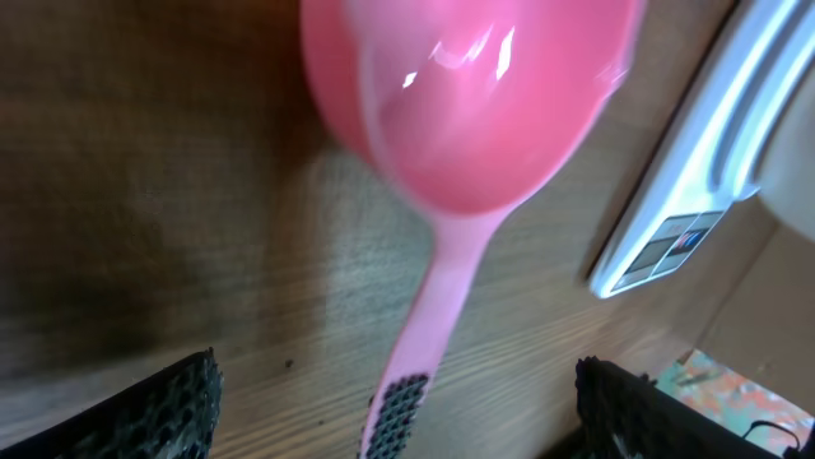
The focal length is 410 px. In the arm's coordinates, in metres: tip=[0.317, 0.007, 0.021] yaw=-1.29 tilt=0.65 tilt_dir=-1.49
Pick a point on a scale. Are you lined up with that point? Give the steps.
Scale: pixel (697, 180)
Where the gripper would land, going straight down: (327, 288)
Error right in the image ≈ 0.208 m
Error up in the image ≈ -0.015 m, ignoring height (the point only appears above the landing spot because of the viewpoint)
Image right, in the arm's axes = (cos(yaw), sin(yaw)) = (cos(-1.29), sin(-1.29)) = (0.277, -0.961)
Image up, in the arm's axes = (-sin(yaw), cos(yaw)) = (0.961, 0.277)
Move = error right × image right + error up × image up = 0.208 × (0.277, -0.961) + (-0.015) × (0.961, 0.277) = (0.043, -0.204) m
Goal = tip + move = (0.317, 0.007) + (0.043, -0.204) = (0.360, -0.197) m
Length of the move = √(0.043² + (-0.204)²) = 0.208 m
Lined up (within 0.02 m)? 0.208 ≥ 0.02, so no
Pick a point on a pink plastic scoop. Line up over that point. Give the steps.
Pink plastic scoop: pixel (462, 84)
Where the gripper would land, going straight down: (327, 288)
Error right in the image ≈ 0.039 m
Error up in the image ≈ 0.054 m
Image right, in the arm's axes = (cos(yaw), sin(yaw)) = (cos(-1.29), sin(-1.29)) = (0.277, -0.961)
Image up, in the arm's axes = (-sin(yaw), cos(yaw)) = (0.961, 0.277)
Move = error right × image right + error up × image up = 0.039 × (0.277, -0.961) + 0.054 × (0.961, 0.277) = (0.063, -0.023) m
Goal = tip + move = (0.317, 0.007) + (0.063, -0.023) = (0.380, -0.016) m
Length of the move = √(0.063² + (-0.023)²) = 0.067 m
Lined up before moving (within 0.02 m)? 0.067 ≥ 0.02, so no
